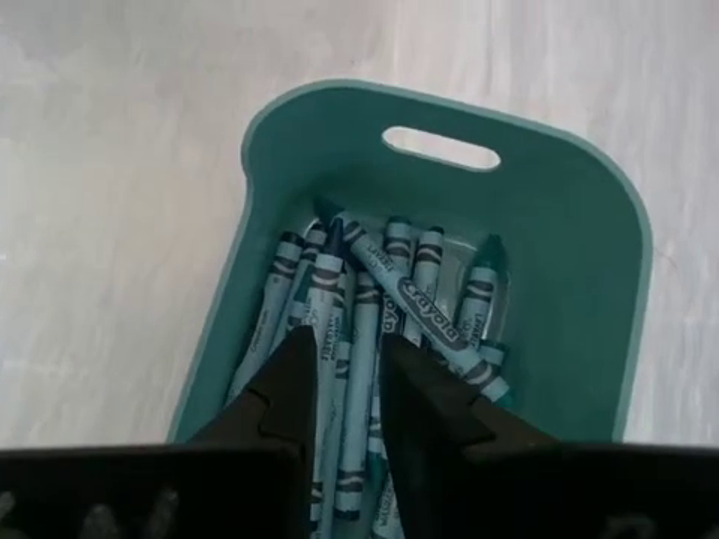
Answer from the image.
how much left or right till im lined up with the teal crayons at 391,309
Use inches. right 0.8 in
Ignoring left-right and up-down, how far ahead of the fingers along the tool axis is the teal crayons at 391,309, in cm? about 5.4 cm
